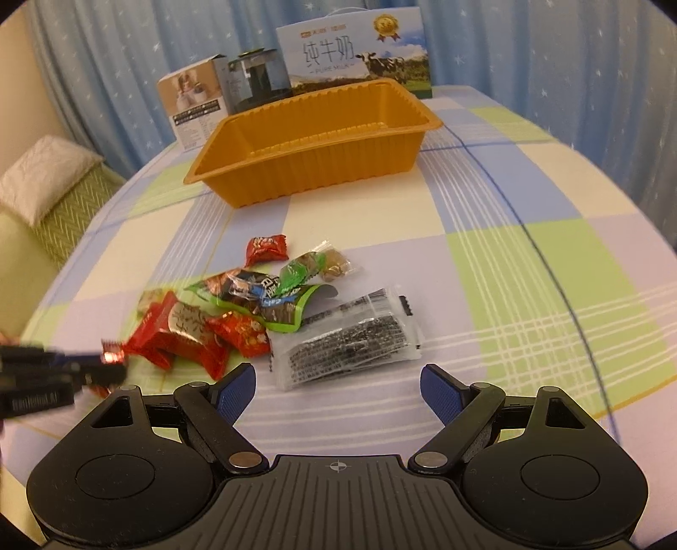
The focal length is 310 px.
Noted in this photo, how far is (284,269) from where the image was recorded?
0.21 metres

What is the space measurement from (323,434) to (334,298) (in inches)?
3.69

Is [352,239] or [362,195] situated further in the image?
[362,195]

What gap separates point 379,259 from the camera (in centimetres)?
24.4

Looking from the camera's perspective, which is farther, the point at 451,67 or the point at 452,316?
the point at 451,67

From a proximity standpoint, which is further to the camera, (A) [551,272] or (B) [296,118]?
(B) [296,118]

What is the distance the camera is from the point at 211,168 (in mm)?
337

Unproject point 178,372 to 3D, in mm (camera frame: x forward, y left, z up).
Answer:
(205, 117, -58)

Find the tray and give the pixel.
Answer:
(313, 140)

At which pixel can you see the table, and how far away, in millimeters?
(529, 262), 209 millimeters

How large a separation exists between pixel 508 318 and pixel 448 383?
0.11m

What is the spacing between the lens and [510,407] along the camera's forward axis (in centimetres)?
7.9

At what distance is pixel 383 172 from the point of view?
32.8cm

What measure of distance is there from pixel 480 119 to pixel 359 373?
0.46 m

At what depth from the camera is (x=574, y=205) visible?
0.24m

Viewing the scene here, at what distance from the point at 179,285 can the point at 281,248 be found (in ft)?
0.36

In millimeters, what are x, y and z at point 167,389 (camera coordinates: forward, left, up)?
(197, 124, -69)

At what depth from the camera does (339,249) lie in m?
0.26

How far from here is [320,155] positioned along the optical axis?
294mm
